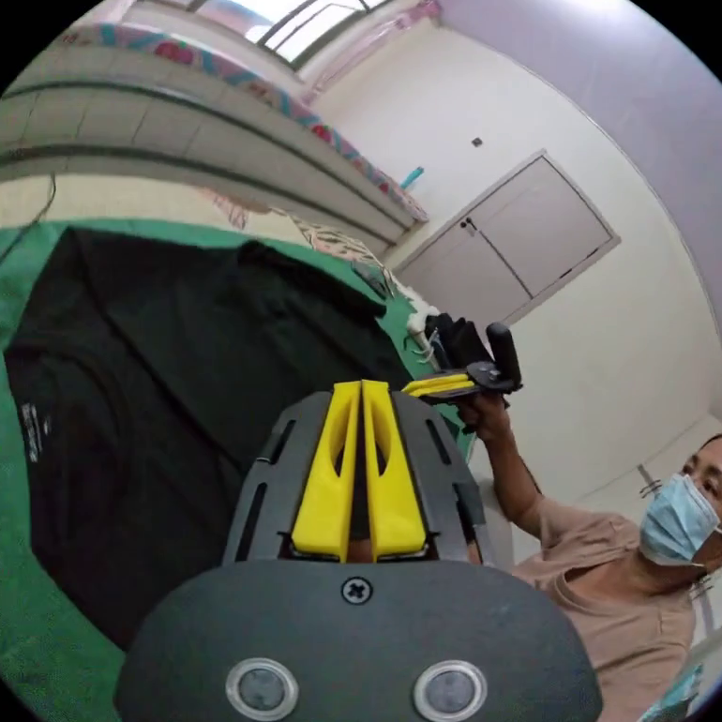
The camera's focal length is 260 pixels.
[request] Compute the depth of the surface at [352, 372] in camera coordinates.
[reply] about 55.7 cm
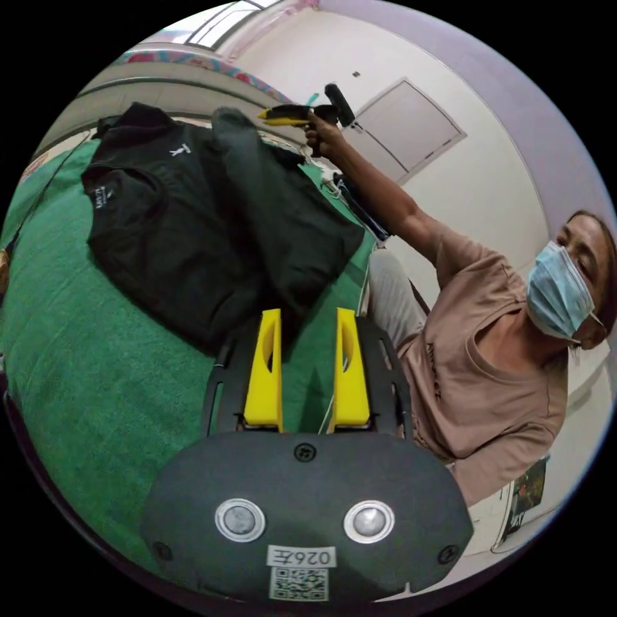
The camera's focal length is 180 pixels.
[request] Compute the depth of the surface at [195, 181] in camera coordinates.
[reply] about 26.7 cm
